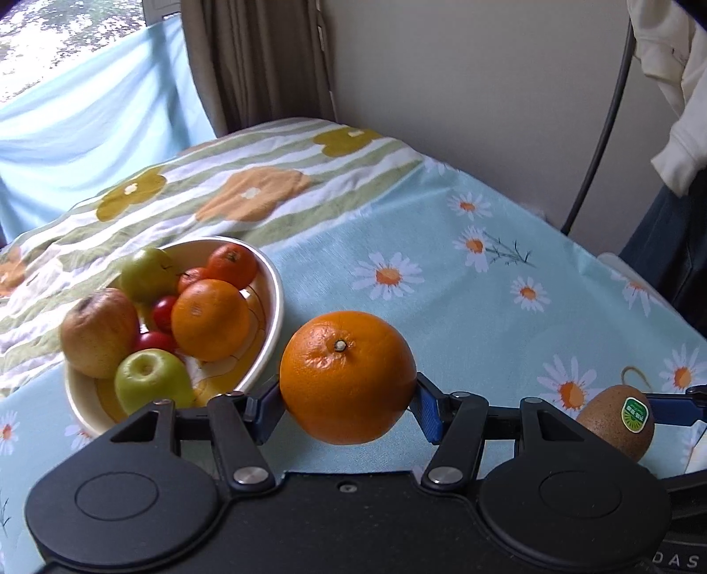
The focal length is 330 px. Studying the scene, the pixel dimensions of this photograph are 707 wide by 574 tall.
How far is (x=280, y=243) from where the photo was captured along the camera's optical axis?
623 mm

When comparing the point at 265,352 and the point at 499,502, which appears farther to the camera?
the point at 265,352

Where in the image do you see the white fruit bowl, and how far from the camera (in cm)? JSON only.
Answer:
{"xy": [276, 304], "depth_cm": 22.2}

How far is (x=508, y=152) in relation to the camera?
74.3 centimetres

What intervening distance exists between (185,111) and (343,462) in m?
1.567

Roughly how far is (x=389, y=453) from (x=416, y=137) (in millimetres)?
1080

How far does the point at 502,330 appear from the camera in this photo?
0.785 ft

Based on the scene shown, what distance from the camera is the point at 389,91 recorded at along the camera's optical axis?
97.5 cm

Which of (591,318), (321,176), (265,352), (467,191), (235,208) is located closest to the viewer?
(265,352)

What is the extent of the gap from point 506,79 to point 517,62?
0.204ft

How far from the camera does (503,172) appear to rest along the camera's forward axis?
0.797 m

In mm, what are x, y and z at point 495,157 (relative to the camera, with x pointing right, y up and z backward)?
(414, 419, -793)

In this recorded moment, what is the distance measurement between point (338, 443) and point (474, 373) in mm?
130

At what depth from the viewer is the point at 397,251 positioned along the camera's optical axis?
30.7cm

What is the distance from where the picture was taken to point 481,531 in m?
0.045

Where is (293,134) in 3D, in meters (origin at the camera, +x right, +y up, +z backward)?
(-0.192, 0.604, -1.031)

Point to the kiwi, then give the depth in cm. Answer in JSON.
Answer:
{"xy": [616, 419], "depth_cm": 11.7}

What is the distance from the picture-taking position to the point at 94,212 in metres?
0.793

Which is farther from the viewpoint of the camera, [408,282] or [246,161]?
[246,161]

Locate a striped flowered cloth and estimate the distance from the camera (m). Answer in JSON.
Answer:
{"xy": [248, 194], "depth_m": 0.751}
